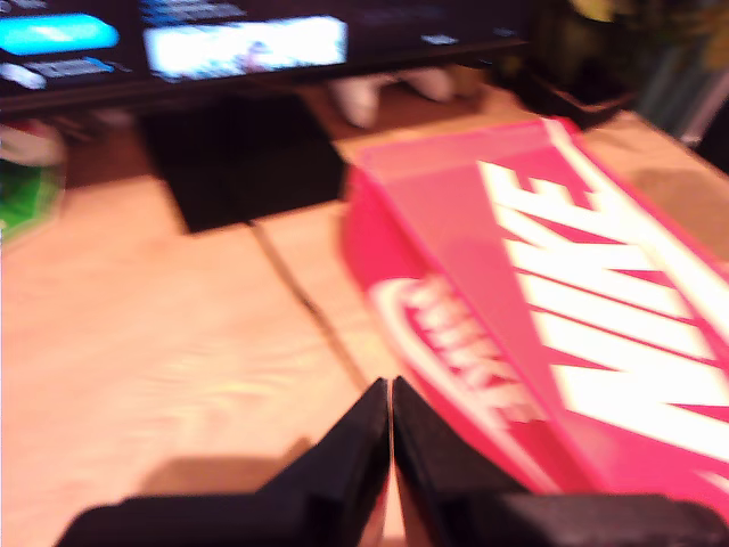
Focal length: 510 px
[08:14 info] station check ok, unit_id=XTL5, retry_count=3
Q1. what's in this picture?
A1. it's a blurry view of a wooden surface with a red nike box on it, a screen behind, and dark gripper fingers at the bottom.

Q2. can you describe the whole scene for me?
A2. a red box with big white lettering sits on the right side of a light wooden surface, with the tips of a dark gripper in front. behind it there's a screen on a flat black base, with a green and white item at the left edge. some blurry yellowish, leafy-looking stuff is in the top right corner.

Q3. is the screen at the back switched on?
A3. yes, it's lit up

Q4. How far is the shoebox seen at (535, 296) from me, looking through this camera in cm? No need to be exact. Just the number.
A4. 33

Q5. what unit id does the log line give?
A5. the unit id is XTL5.

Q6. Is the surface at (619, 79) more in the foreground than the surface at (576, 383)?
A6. No.

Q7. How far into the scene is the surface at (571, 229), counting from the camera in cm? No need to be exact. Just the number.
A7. 38

